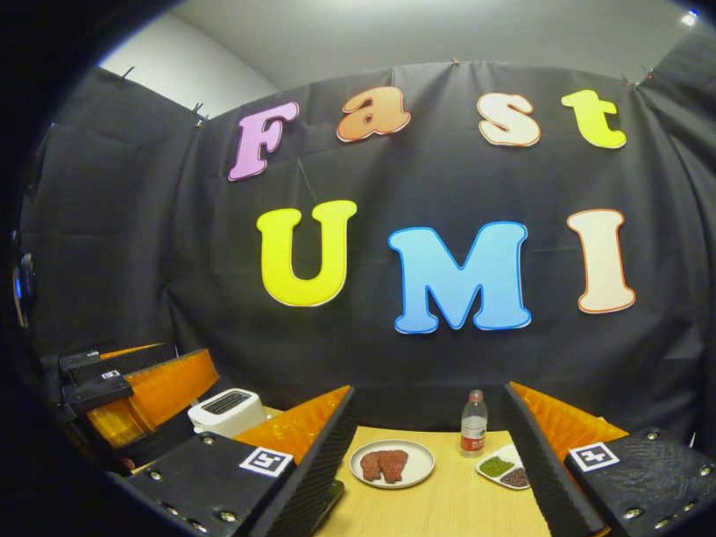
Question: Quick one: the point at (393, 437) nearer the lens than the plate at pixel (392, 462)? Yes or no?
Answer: No

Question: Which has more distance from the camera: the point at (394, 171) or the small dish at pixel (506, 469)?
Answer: The point at (394, 171)

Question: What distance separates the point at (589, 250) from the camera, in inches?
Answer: About 20.8 inches

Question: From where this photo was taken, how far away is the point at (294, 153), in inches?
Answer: About 31.8 inches

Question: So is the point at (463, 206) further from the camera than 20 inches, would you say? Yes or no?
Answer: Yes

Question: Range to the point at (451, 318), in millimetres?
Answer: About 663 millimetres

